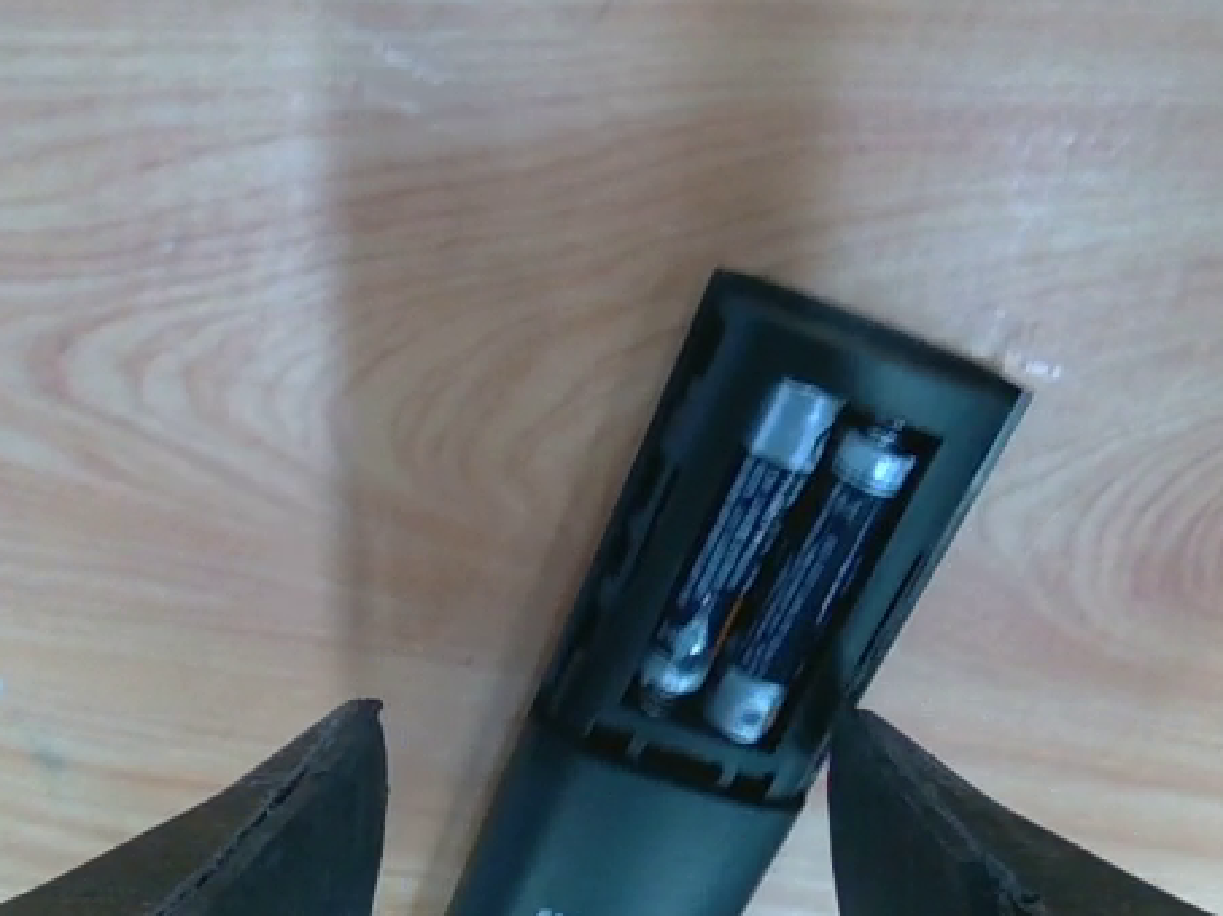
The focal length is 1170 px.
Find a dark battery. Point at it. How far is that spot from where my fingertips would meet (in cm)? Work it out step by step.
Where the fingertips would meet: at (604, 724), depth: about 14.9 cm
Dark battery: at (766, 656), depth: about 14.5 cm
Ahead = object depth - fingertip depth = 14.5 - 14.9 = -0.4 cm
Right of the fingertips: about 2.0 cm
Down from the fingertips: about -0.9 cm
Distance = sqrt(ahead^2 + right^2 + down^2) = sqrt((-0.4)^2 + 2.0^2 + (-0.9)^2) = 2.2 cm
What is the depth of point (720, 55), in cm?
12.4
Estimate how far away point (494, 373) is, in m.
0.141
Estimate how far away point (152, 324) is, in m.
0.139
